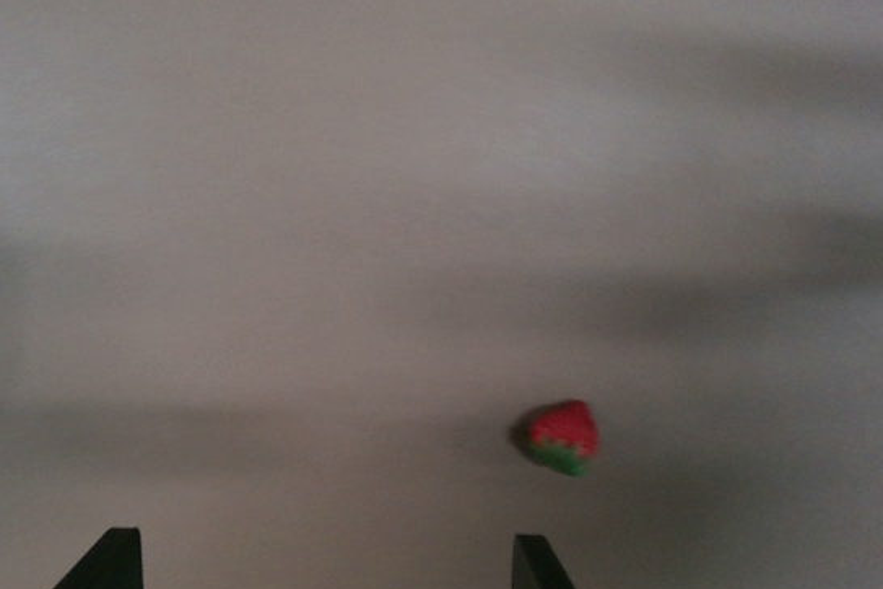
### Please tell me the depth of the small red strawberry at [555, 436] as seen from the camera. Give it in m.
~0.302 meters.

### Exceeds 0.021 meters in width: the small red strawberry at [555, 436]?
Yes.

